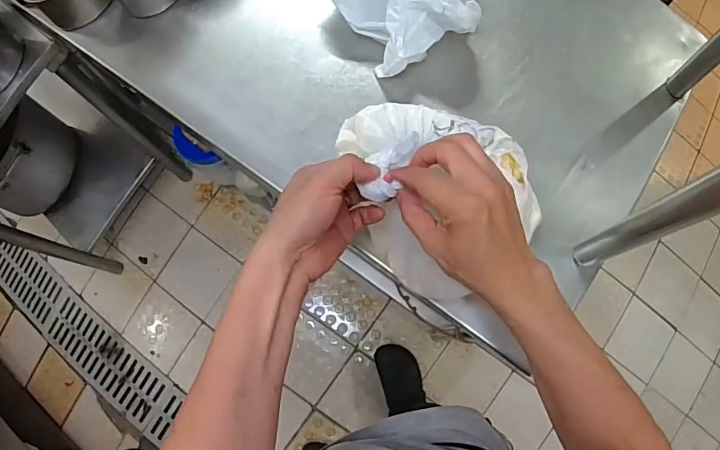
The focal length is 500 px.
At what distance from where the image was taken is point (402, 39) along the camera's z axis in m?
0.543

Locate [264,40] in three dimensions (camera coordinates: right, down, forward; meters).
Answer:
(-0.127, -0.247, 0.617)

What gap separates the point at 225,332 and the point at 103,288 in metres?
1.303

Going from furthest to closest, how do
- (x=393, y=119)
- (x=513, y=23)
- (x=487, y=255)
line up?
1. (x=513, y=23)
2. (x=393, y=119)
3. (x=487, y=255)

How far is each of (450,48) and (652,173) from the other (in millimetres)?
309

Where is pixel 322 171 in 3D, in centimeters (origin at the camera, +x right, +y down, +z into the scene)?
(-2.8, -4.1, 37.5)

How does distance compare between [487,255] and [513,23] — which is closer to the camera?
[487,255]

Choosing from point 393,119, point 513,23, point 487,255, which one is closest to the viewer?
point 487,255

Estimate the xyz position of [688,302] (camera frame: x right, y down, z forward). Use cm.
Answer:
(104.7, 22.1, 130.8)

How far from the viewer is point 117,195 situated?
4.260 feet

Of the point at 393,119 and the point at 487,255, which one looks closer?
the point at 487,255

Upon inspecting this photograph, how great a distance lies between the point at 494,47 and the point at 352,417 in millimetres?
1054

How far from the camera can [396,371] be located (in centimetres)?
131.1

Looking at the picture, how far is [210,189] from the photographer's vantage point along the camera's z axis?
1469 mm

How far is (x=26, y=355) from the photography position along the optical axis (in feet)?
4.376

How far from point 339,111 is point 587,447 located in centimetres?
44.7

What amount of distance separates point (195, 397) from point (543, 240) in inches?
16.06

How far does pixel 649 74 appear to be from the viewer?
1.924 ft

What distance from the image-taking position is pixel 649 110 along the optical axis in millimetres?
576

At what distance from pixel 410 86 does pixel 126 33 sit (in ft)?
1.418

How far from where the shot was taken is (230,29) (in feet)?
2.053

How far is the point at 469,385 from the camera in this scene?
1.300 meters
